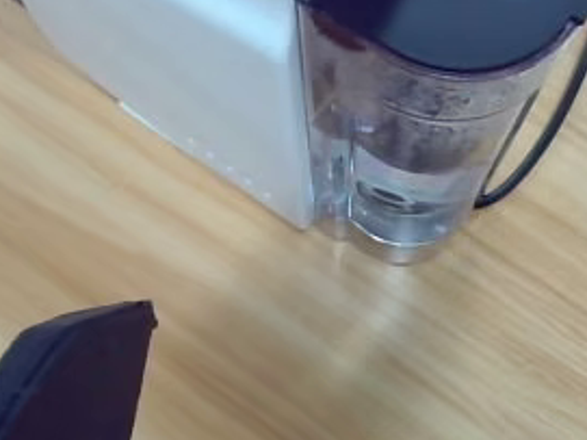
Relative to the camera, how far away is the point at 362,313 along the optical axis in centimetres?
33.2

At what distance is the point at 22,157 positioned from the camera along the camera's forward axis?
1.236 feet

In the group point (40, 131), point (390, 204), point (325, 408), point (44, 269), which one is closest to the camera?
point (390, 204)

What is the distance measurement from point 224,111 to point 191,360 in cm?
12.4

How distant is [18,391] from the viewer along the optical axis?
0.275 ft

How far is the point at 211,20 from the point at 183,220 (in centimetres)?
14.7

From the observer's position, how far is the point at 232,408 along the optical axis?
0.316 m

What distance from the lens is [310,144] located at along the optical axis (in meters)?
0.272

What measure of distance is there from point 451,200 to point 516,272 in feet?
0.283

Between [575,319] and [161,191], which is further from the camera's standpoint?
[161,191]

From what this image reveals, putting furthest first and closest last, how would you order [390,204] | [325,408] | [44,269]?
[44,269] > [325,408] > [390,204]

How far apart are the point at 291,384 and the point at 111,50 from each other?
0.575 feet

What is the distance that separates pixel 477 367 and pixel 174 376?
154 mm

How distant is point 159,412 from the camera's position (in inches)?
12.51

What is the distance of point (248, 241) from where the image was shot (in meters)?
0.351

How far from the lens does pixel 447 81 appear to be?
7.41 inches

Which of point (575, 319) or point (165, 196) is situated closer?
point (575, 319)

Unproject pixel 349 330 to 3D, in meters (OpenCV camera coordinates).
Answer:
(0.029, 0.057, 0.329)

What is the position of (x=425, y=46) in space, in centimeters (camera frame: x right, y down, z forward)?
(3.8, -4.8, 19.0)

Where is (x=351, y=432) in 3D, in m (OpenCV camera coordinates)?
(0.028, 0.105, 0.308)

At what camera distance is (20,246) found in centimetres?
35.7

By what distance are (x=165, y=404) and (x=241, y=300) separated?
0.211 feet

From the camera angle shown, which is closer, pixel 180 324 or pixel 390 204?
pixel 390 204
